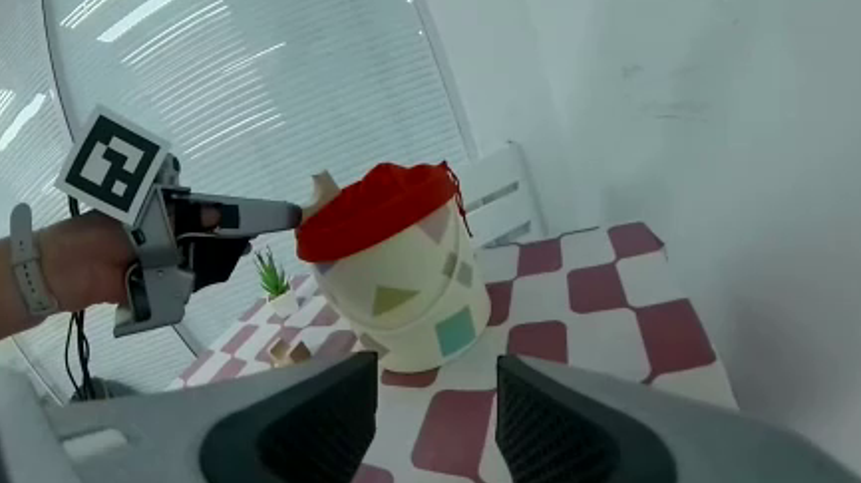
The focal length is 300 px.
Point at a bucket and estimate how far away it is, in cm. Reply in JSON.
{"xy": [390, 247], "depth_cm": 26.6}
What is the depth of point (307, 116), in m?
0.731
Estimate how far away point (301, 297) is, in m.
0.594
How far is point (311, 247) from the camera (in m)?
0.278
